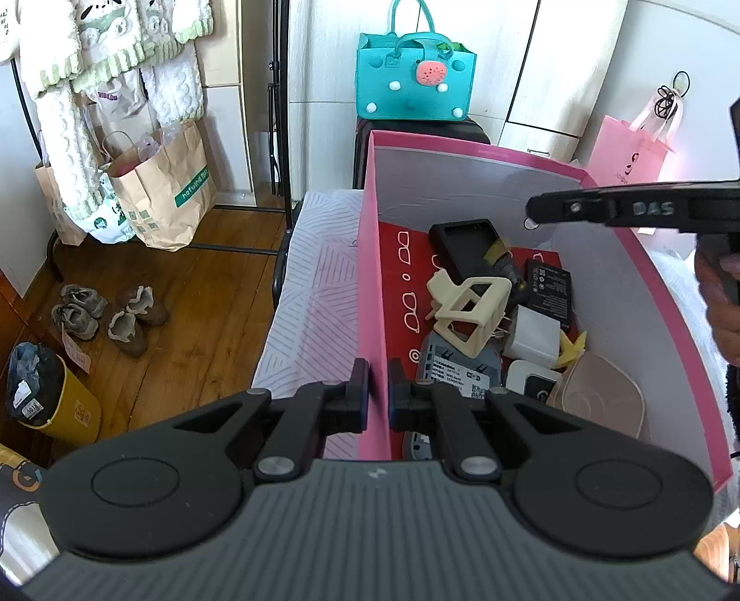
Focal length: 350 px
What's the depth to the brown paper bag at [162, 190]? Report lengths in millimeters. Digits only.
807
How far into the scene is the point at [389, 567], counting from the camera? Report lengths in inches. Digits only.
1.5
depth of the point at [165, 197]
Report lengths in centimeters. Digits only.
82.6
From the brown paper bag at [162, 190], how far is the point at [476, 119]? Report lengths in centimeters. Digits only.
98.7
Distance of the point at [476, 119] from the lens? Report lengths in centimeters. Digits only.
102.3
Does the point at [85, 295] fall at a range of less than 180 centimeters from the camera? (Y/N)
Y.
